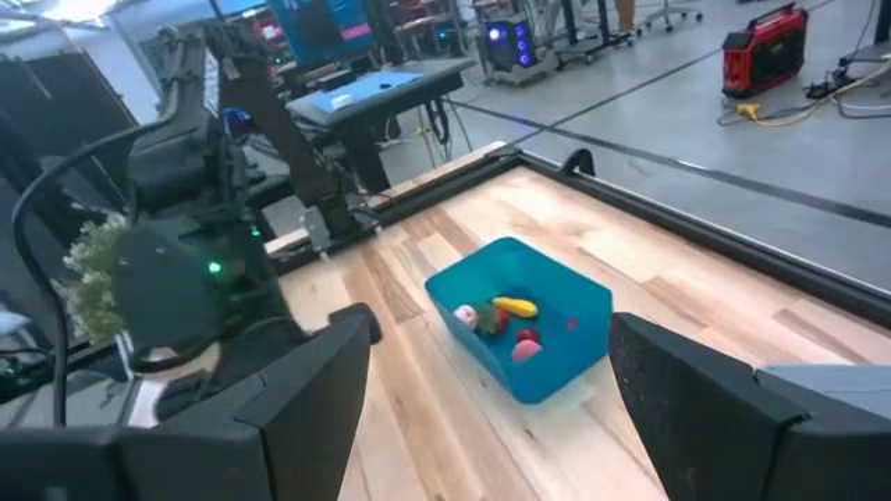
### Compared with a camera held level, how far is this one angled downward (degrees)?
30

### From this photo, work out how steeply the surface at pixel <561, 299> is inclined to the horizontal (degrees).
80

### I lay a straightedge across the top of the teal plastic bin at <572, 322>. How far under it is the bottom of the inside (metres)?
0.061

